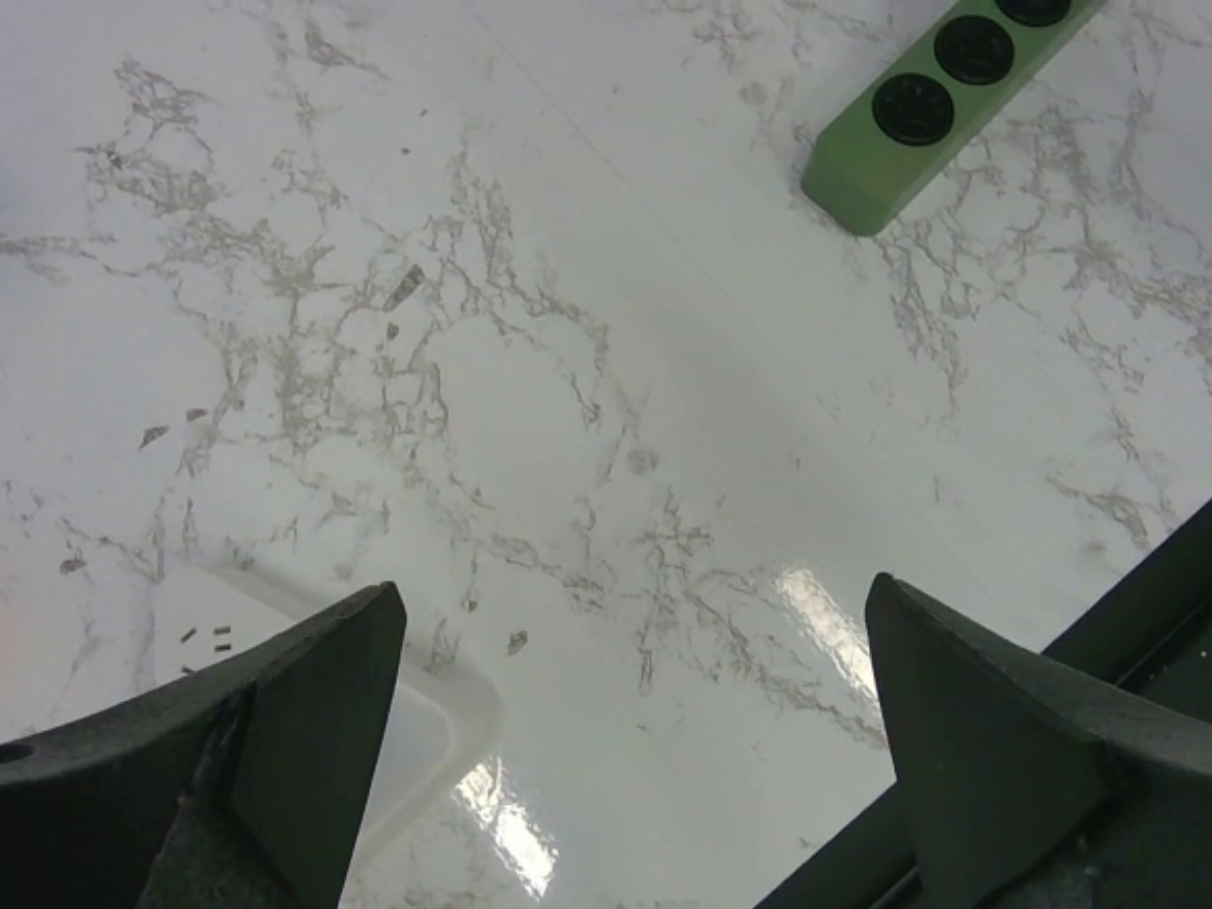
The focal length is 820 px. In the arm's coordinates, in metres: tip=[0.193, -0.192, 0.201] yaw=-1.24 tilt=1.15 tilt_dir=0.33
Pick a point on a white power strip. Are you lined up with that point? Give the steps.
White power strip: pixel (210, 613)
Where the gripper would land if lowered vertically: (631, 670)
Gap right in the picture ≈ -0.157 m
Gap up in the picture ≈ 0.018 m
Picture right, in the arm's axes = (cos(yaw), sin(yaw)) = (cos(-1.24), sin(-1.24)) = (0.325, -0.946)
Picture up, in the arm's axes = (-sin(yaw), cos(yaw)) = (0.946, 0.325)
Move = gap right × picture right + gap up × picture up = -0.157 × (0.325, -0.946) + 0.018 × (0.946, 0.325) = (-0.034, 0.154) m
Goal = tip + move = (0.193, -0.192) + (-0.034, 0.154) = (0.159, -0.038) m
Distance to move = √((-0.034)² + 0.154²) = 0.158 m
Lined up (within 0.02 m)? 0.158 ≥ 0.02, so no
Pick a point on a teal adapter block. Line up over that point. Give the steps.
Teal adapter block: pixel (893, 140)
Where the gripper would land if lowered vertically: (631, 670)
Gap right in the picture ≈ 0.115 m
Gap up in the picture ≈ 0.227 m
Picture right, in the arm's axes = (cos(yaw), sin(yaw)) = (cos(-1.24), sin(-1.24)) = (0.325, -0.946)
Picture up, in the arm's axes = (-sin(yaw), cos(yaw)) = (0.946, 0.325)
Move = gap right × picture right + gap up × picture up = 0.115 × (0.325, -0.946) + 0.227 × (0.946, 0.325) = (0.252, -0.035) m
Goal = tip + move = (0.193, -0.192) + (0.252, -0.035) = (0.445, -0.227) m
Distance to move = √(0.252² + (-0.035)²) = 0.254 m
Lined up before the move (within 0.02 m)? 0.254 ≥ 0.02, so no
